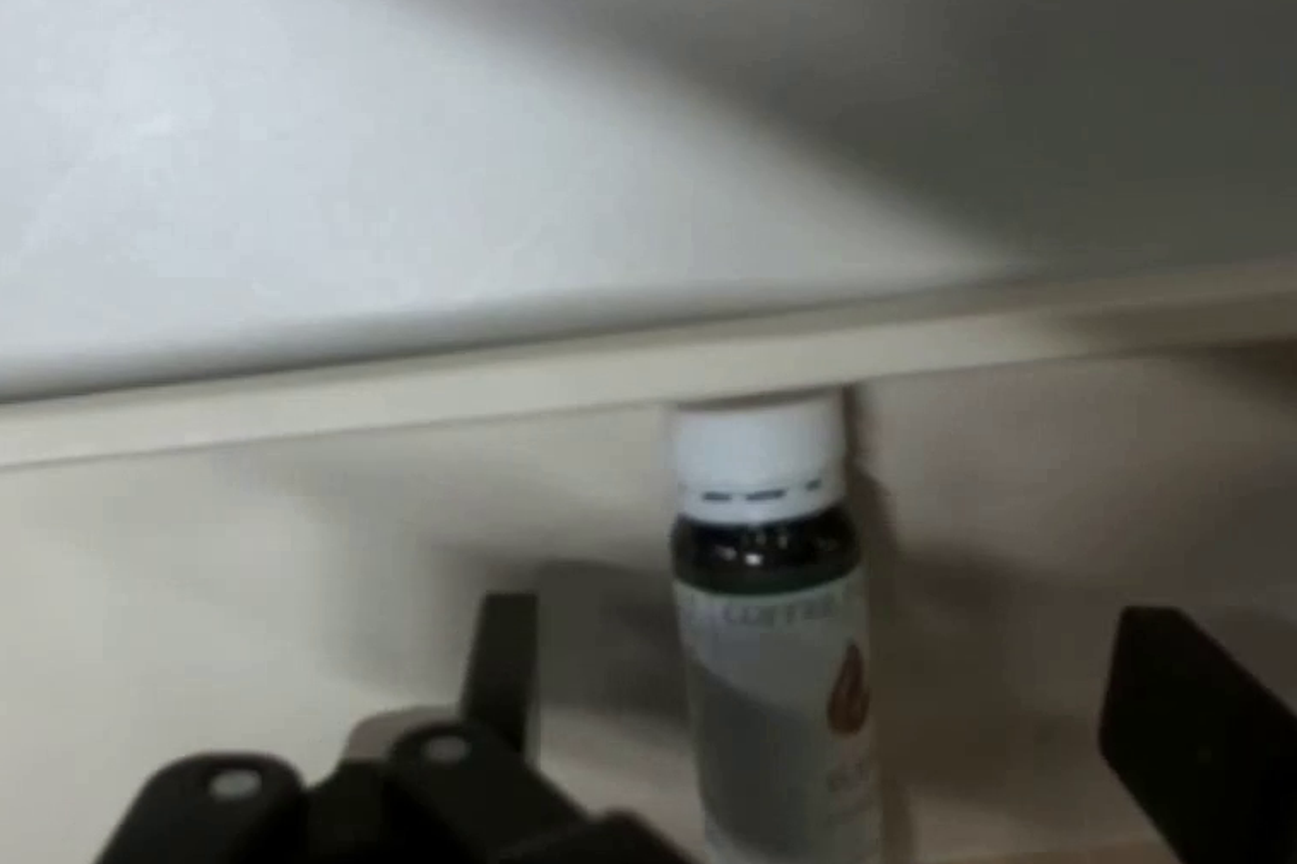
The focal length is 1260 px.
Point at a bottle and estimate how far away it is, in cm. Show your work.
Position in the image: (767, 550)
Opposite edges: (688, 672), (869, 652)
Size in pixels = sqrt((869 - 688)**2 + (672 - 652)**2) = 182 px
True size ~ 2.2 cm
Distance from the camera = focal length * true size / size in pixels = 1260 * 2.2 / 182 = 15.2 cm
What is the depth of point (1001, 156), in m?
0.16
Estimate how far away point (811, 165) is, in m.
0.16
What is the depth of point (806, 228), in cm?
16.0
